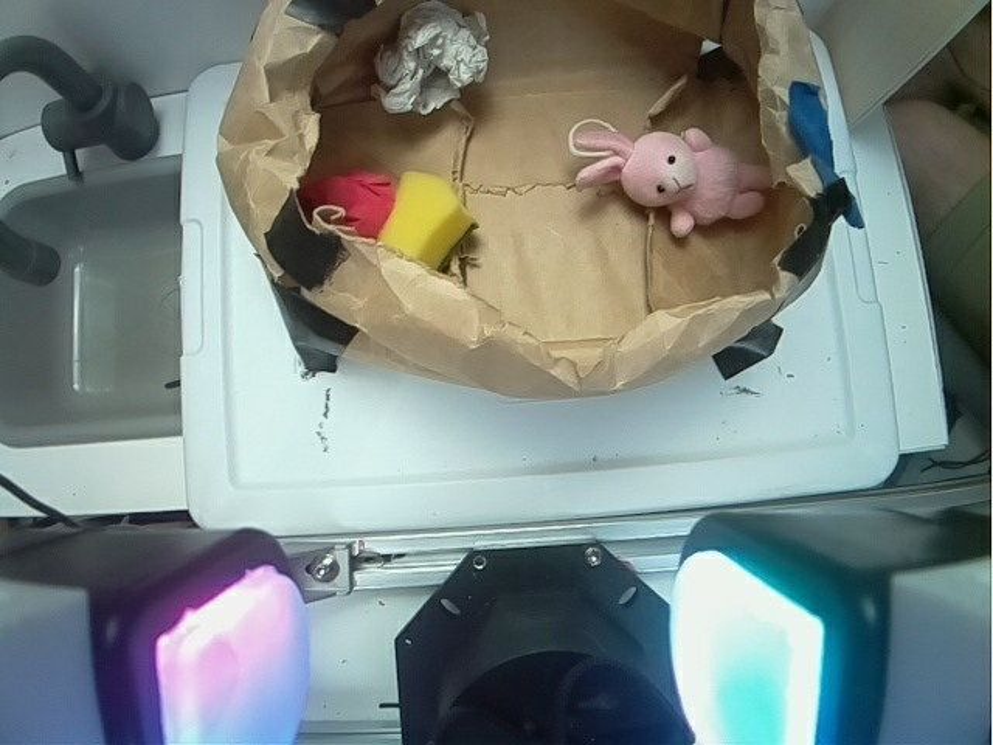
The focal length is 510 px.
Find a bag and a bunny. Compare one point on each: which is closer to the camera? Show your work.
Bag: at (574, 295), depth ≈ 29.3 cm
Bunny: at (688, 174), depth ≈ 25.4 cm
Depths: 25.4 < 29.3
Closer: bunny
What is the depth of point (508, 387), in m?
0.187
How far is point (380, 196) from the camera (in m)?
0.268
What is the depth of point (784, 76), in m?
0.189
